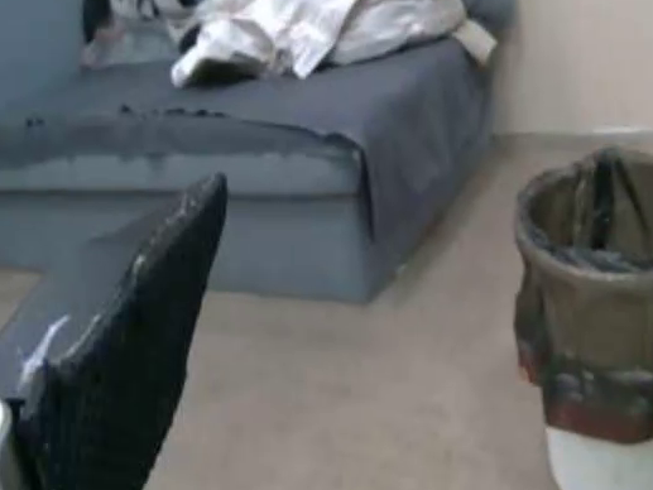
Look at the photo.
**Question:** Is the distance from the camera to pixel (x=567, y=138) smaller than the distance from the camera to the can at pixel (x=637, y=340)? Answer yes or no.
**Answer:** no

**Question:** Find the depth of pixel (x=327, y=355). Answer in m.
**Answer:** The depth is 1.071 m.

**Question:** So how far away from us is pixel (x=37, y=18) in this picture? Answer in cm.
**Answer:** It's roughly 198.1 cm from the lens.

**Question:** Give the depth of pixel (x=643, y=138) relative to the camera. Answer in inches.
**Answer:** It's roughly 59.5 in from the lens.

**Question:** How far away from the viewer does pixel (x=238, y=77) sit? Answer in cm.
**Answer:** 143.3 cm or so.

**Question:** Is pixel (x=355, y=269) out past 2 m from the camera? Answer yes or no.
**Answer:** no

